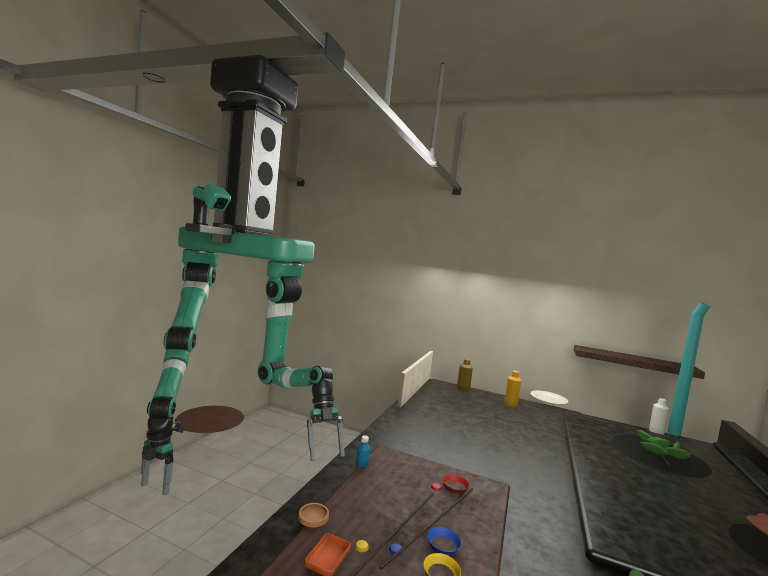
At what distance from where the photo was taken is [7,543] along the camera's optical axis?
213.7 centimetres

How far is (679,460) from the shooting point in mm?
2048

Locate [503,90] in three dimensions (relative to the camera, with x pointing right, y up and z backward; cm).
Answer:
(95.5, 157.8, -312.8)

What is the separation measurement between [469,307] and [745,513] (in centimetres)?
213.2

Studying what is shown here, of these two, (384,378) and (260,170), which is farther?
(384,378)

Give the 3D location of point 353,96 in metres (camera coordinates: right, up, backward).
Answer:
(-0.281, 1.764, -3.605)

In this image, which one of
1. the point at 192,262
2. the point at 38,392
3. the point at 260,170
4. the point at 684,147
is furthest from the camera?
the point at 684,147

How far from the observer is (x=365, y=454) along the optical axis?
1.675 m

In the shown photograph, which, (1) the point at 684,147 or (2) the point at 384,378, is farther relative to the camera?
(2) the point at 384,378

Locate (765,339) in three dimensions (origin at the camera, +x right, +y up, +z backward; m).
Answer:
(2.669, -0.360, -2.738)

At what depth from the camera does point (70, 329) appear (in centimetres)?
234.7

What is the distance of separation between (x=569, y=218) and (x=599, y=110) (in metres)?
0.849

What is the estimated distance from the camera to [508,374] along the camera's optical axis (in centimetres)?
337.6

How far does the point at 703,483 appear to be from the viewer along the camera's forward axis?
1840 mm

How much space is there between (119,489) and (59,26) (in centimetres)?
283.4

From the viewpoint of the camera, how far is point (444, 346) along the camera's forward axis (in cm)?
357.0

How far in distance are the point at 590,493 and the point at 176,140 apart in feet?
10.742

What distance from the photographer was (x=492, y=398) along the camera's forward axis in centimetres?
281.3

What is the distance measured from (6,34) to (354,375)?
3295 millimetres

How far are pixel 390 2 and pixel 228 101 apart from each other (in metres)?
1.409

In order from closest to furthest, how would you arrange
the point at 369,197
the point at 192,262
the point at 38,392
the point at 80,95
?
the point at 192,262 → the point at 80,95 → the point at 38,392 → the point at 369,197

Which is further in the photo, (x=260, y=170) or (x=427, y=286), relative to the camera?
(x=427, y=286)

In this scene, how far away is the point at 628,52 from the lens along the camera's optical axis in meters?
2.411
